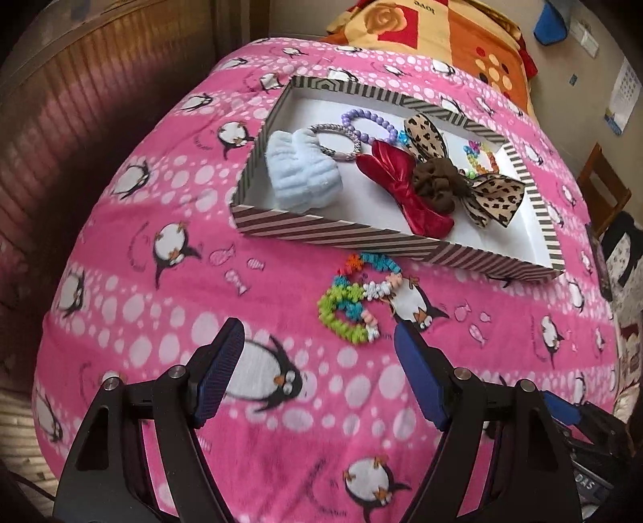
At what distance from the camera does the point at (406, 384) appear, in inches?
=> 5.9 inches from the camera.
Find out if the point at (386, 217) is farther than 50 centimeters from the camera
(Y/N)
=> N
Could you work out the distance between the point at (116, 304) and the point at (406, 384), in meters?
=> 0.227 meters or so.
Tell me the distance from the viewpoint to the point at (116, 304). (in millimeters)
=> Approximately 146 millimeters.
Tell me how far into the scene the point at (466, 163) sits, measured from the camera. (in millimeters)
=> It's about 261 millimeters away.
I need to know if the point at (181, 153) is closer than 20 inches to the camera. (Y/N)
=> Y
